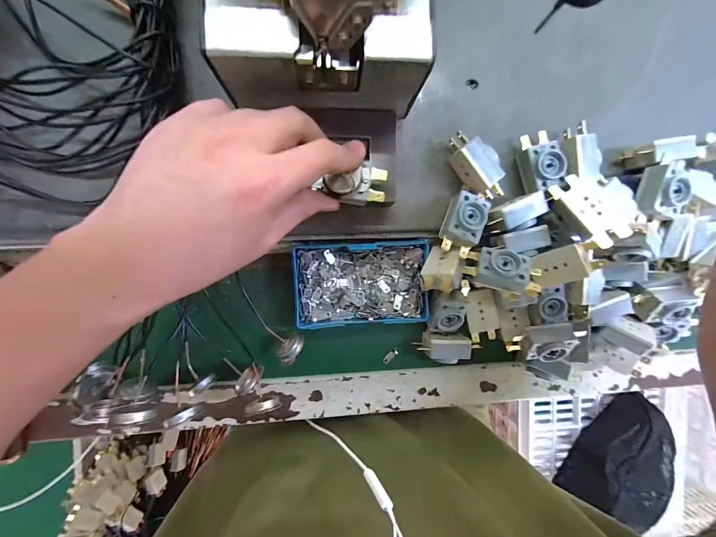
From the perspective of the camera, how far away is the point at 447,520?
0.22 m

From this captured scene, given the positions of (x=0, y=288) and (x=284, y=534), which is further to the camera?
(x=284, y=534)

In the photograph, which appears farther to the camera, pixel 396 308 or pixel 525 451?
pixel 525 451

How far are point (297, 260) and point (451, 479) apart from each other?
0.699 feet

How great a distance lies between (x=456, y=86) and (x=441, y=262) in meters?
0.15

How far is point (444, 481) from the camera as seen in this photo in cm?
24.4

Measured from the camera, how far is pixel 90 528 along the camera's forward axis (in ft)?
1.72

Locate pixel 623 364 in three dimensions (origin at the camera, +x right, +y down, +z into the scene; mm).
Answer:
(246, 89, 290)

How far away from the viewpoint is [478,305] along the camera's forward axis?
28.2cm

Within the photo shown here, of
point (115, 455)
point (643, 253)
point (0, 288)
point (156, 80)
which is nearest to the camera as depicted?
point (0, 288)

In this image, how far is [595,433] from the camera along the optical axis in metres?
0.52

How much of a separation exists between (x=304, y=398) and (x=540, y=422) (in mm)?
475

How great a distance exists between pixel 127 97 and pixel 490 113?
276mm

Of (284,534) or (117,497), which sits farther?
(117,497)

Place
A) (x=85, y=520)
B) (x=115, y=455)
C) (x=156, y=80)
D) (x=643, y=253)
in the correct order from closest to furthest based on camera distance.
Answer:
(x=156, y=80) → (x=643, y=253) → (x=85, y=520) → (x=115, y=455)

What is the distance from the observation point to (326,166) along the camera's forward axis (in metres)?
0.17

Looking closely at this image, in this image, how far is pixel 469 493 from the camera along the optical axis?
23.2 cm

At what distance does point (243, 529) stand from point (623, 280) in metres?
0.36

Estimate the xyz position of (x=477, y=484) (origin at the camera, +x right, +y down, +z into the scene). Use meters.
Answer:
(0.091, 0.164, 0.237)

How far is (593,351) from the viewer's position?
0.971ft

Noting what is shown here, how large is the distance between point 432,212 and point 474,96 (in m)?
0.10

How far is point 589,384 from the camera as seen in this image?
0.32 metres

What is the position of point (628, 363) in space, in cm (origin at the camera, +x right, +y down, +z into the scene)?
(25.0, 8.8, 28.9)
